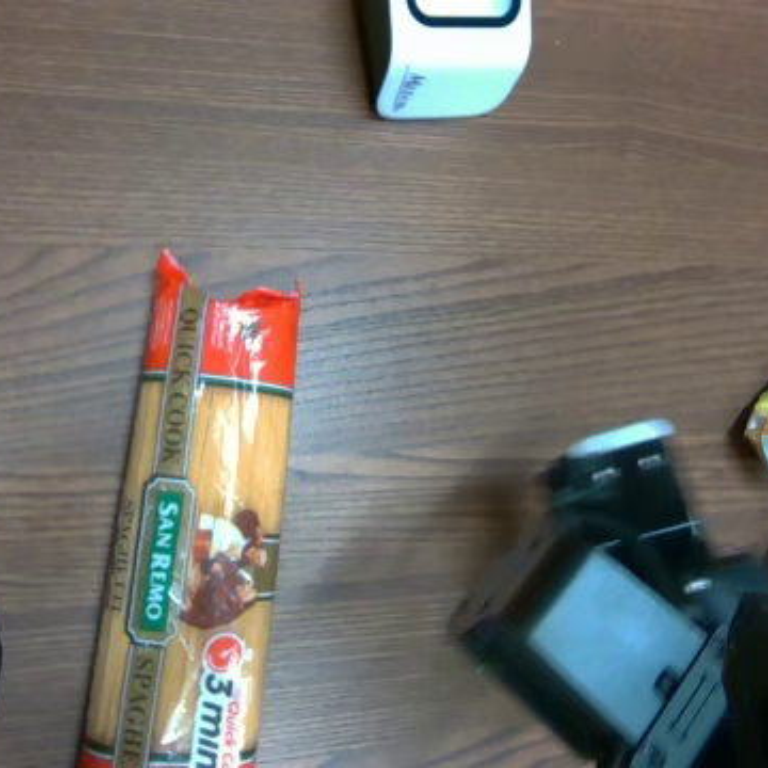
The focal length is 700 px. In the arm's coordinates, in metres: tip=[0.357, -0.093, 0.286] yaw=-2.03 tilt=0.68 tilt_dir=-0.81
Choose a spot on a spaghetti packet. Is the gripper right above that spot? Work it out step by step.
Spaghetti packet: pixel (180, 668)
Where the gripper would land: (205, 544)
Error right in the picture ≈ -0.010 m
Error up in the picture ≈ -0.059 m
Picture right, in the arm's axes = (cos(yaw), sin(yaw)) = (cos(-2.03), sin(-2.03)) = (-0.443, -0.896)
Picture up, in the arm's axes = (-sin(yaw), cos(yaw)) = (0.896, -0.443)
Move = error right × picture right + error up × picture up = -0.010 × (-0.443, -0.896) + (-0.059) × (0.896, -0.443) = (-0.048, 0.035) m
New position = tip + move = (0.357, -0.093) + (-0.048, 0.035) = (0.309, -0.058) m
Length of the move = √((-0.048)² + 0.035²) = 0.059 m
Lined up (within 0.02 m)? 0.059 ≥ 0.02, so no
